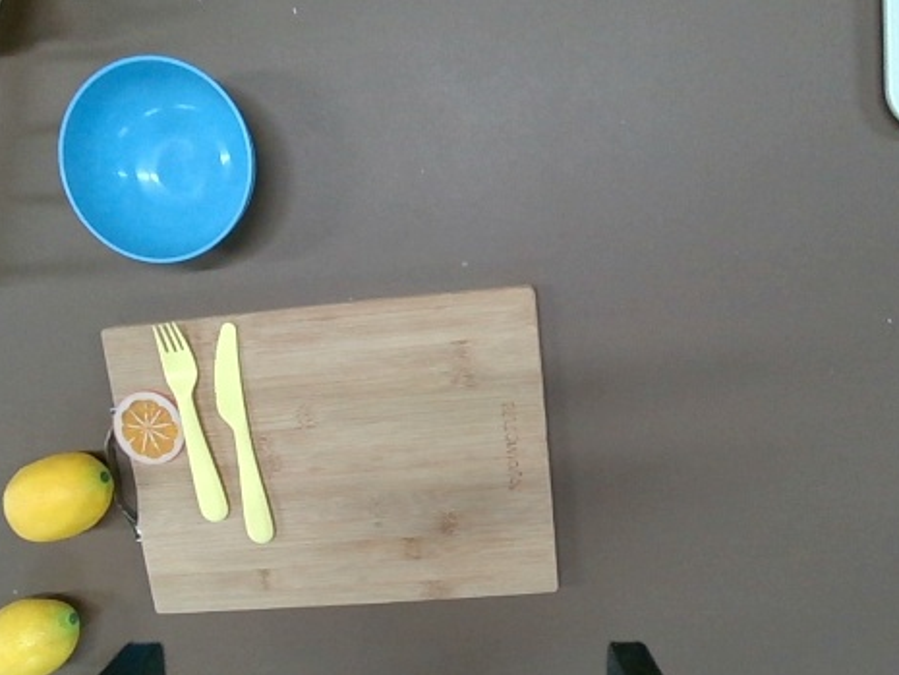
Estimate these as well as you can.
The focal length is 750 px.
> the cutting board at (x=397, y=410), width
About 12.8 inches
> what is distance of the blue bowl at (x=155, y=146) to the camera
About 21.2 inches
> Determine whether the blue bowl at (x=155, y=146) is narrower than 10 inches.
Yes
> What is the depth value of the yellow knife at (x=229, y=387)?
About 22.5 inches
